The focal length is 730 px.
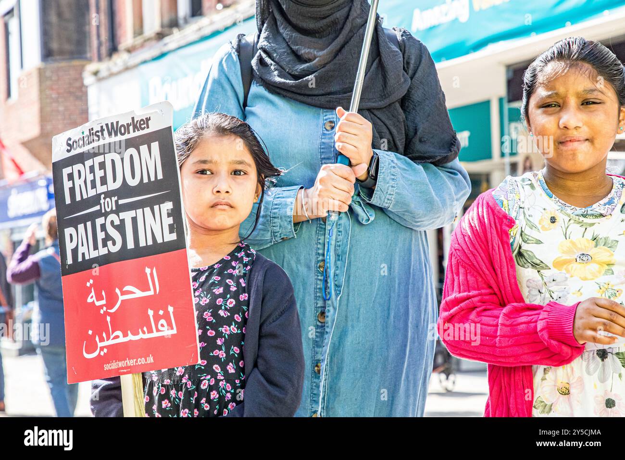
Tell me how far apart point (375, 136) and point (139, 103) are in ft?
17.2

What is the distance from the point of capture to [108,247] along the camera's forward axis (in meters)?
1.72

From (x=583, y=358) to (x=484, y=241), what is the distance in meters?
0.34

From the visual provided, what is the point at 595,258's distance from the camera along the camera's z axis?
165 centimetres

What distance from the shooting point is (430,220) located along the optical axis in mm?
1848

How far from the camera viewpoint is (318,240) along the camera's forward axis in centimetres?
185

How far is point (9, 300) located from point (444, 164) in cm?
644

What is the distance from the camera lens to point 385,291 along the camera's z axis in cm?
186

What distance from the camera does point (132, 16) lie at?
7547 mm

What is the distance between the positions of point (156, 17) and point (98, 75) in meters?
1.09

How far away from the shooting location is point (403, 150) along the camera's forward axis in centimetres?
192

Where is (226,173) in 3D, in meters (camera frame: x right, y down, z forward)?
(-0.21, -0.13, 1.74)

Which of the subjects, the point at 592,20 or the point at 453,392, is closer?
the point at 592,20

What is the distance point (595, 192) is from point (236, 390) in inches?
37.9

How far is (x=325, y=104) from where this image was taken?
1861mm

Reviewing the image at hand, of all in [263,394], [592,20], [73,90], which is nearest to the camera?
[263,394]

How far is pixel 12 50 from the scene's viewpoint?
781 centimetres

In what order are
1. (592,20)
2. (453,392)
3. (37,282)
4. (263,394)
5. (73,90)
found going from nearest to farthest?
1. (263,394)
2. (592,20)
3. (37,282)
4. (453,392)
5. (73,90)

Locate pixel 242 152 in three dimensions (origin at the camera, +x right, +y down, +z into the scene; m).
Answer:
(-0.17, -0.19, 1.76)

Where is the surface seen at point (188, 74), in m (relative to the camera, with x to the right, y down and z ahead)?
(-1.03, -1.29, 6.03)

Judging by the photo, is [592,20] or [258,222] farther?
[592,20]

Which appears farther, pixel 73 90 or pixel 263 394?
pixel 73 90
